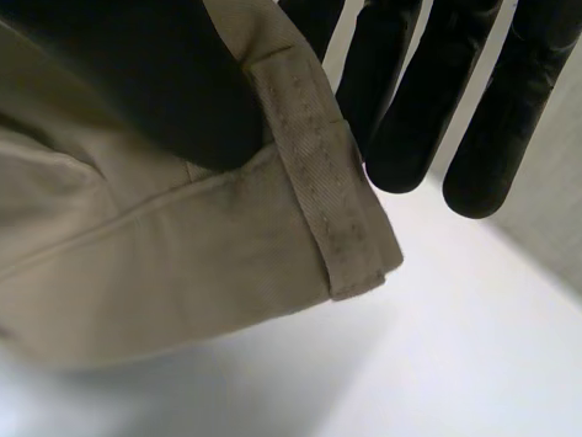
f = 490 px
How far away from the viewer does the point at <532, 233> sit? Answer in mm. Estimated at 604 mm.
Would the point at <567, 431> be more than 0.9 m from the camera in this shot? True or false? false
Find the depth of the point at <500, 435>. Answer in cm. It's roughly 32.8 cm from the lens.
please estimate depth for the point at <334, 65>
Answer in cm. It's 68.8 cm away.
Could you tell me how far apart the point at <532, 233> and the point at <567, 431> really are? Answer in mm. Somewhere around 294 mm.
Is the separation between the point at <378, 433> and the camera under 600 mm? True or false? true
